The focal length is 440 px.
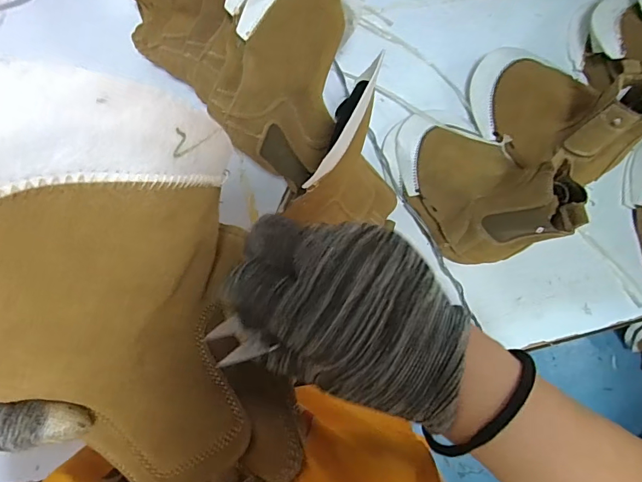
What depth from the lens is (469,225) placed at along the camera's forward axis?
61.0 cm

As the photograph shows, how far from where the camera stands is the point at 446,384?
0.668ft

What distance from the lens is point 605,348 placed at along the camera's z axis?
1589 millimetres

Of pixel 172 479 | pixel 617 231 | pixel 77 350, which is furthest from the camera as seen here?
pixel 617 231

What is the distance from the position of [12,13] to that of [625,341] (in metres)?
1.917

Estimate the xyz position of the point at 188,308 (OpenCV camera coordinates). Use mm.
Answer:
(-70, 36, 224)

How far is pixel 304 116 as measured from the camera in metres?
0.587

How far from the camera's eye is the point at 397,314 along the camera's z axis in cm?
19.3

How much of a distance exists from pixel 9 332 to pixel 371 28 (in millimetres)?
726

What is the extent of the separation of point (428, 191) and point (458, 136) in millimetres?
110

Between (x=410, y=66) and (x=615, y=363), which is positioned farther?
(x=615, y=363)

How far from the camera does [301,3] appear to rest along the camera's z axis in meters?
0.549

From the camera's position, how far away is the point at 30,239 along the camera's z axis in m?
0.135

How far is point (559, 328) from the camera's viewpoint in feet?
2.232

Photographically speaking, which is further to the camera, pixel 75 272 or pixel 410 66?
pixel 410 66

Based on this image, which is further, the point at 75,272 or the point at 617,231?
the point at 617,231

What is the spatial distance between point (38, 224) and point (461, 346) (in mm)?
182

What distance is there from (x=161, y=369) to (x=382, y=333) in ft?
0.390

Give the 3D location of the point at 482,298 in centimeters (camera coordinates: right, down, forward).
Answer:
(23.8, 8.7, 66.6)

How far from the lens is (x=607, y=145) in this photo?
0.603 meters

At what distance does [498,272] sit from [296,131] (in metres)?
0.368

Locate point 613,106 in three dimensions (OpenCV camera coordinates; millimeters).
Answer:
(355, -162, 573)

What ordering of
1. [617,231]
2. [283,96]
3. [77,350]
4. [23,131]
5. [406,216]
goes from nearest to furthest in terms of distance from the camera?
[23,131] → [77,350] → [283,96] → [406,216] → [617,231]
